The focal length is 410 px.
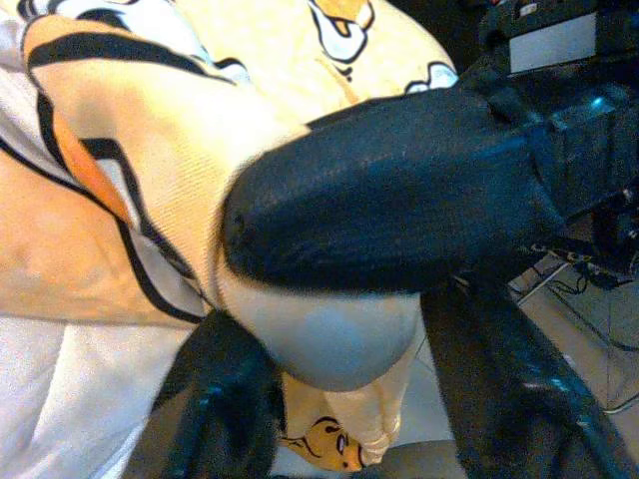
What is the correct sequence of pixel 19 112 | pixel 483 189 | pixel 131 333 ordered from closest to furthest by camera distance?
1. pixel 483 189
2. pixel 19 112
3. pixel 131 333

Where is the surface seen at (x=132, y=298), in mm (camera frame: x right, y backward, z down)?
(-95, -207, 28)

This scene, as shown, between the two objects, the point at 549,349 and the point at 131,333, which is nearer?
the point at 549,349

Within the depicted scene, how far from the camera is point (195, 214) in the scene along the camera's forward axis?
63 mm

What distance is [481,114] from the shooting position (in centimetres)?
6.1

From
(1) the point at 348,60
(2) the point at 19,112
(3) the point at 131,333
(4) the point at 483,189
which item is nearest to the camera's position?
(4) the point at 483,189

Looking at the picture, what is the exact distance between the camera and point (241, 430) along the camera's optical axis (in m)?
0.066

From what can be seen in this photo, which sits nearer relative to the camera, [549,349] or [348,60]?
[549,349]

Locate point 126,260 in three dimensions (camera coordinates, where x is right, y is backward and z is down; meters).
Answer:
(-0.097, -0.203, 0.009)

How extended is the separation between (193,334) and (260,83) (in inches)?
11.70

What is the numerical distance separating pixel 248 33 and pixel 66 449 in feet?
1.158

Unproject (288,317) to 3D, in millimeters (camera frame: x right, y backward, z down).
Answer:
(-5, -66, 12)

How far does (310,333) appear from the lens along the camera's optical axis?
67mm

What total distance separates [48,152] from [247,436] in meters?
0.186

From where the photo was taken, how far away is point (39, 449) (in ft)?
0.628

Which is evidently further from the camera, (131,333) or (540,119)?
(131,333)

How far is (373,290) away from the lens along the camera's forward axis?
63 millimetres

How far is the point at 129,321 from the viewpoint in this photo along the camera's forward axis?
217 mm

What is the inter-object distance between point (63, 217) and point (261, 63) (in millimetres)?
232

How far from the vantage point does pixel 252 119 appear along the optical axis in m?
0.064

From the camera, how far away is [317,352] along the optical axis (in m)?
0.070

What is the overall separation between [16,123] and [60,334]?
102mm

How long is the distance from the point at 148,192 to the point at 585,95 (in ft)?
0.253
